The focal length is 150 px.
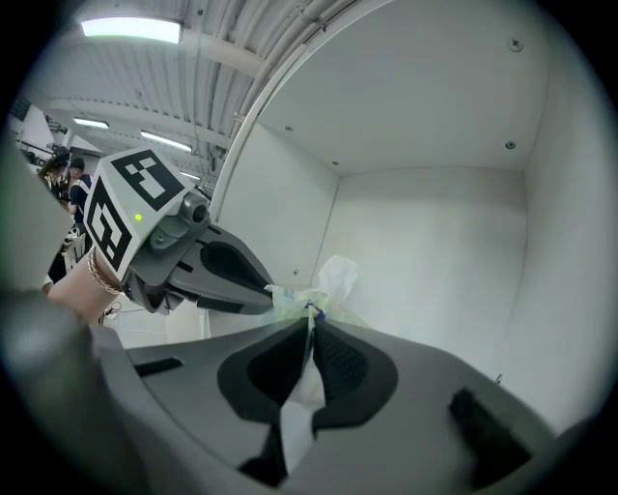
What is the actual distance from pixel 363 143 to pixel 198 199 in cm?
26.7

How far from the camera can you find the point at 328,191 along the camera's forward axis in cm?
36.2

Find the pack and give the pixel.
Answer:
(333, 279)

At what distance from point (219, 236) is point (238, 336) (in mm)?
120

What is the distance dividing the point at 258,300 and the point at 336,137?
0.284 meters

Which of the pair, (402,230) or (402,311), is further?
(402,230)

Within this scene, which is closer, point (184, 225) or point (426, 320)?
point (184, 225)

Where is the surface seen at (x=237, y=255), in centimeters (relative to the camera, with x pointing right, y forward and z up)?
(-8.5, 15.7, -1.0)

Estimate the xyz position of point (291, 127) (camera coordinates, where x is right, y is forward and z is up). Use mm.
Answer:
(-37, 223, 220)

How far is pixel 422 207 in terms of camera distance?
213mm

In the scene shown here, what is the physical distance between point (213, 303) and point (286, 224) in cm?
22.4

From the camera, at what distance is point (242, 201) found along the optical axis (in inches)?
9.61

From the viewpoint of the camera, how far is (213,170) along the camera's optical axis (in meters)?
3.683

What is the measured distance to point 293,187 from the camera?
11.75 inches

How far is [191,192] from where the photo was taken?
110 mm

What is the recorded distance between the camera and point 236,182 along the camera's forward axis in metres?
0.229

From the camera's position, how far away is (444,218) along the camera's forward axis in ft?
0.599

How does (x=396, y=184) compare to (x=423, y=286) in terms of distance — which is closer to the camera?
(x=423, y=286)
